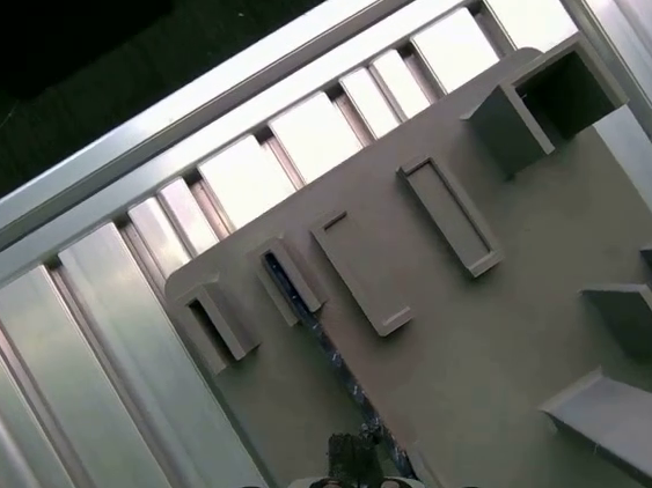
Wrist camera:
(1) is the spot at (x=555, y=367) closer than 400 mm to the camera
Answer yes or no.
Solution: Yes.
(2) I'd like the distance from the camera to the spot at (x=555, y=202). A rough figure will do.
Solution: 209 mm.
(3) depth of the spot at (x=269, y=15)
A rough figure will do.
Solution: 1071 mm.
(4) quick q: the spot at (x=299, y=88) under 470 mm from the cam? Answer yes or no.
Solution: Yes.
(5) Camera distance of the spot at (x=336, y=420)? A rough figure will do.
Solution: 204 mm.
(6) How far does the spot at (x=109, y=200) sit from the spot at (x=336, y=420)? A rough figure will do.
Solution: 149 mm.
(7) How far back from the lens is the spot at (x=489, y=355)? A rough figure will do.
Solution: 205 mm.
